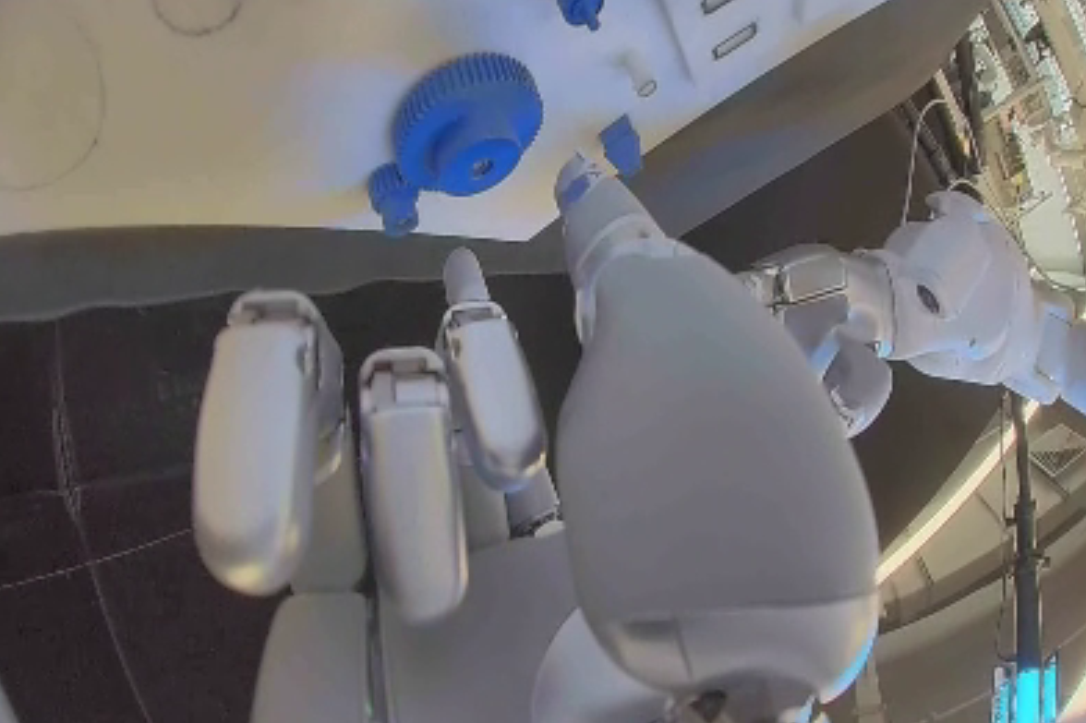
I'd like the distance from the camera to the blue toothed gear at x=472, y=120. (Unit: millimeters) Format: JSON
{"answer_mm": 122}

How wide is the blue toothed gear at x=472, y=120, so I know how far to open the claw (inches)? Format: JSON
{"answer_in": 2.2}

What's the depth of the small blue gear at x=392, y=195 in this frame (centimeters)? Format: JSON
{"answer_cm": 14.1}

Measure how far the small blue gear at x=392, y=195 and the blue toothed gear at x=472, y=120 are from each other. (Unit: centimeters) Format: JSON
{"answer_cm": 4.7}

